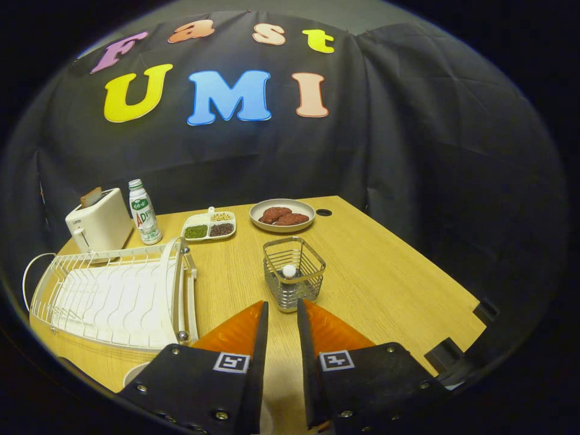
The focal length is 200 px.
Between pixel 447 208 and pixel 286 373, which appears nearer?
pixel 286 373

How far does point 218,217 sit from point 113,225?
0.320m

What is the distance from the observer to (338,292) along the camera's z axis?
32.2 centimetres

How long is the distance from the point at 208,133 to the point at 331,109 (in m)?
0.575

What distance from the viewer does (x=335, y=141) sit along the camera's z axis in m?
0.859

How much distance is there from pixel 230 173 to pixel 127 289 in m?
0.613

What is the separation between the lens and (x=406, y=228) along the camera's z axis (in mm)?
827

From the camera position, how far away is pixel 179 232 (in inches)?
19.74

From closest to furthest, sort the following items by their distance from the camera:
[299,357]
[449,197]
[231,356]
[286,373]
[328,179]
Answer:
[231,356], [286,373], [299,357], [449,197], [328,179]

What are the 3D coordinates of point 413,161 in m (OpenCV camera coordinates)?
(0.549, -0.290, 0.724)

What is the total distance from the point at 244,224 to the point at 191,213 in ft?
0.693

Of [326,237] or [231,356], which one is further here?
[326,237]

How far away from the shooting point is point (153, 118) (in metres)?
0.534

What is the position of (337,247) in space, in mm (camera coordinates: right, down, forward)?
(114, 82, 461)

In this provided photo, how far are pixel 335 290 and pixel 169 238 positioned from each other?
450mm

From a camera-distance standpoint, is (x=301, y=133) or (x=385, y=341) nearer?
(x=385, y=341)

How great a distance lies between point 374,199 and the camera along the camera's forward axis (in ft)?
3.137

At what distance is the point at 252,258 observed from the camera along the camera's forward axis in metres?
0.421

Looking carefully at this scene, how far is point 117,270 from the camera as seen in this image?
1.003ft

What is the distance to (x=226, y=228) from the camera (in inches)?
20.43

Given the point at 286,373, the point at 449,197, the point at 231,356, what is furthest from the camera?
the point at 449,197

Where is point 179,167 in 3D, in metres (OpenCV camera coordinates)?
(-0.424, -0.230, 0.661)

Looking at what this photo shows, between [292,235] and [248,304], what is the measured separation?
0.843 ft
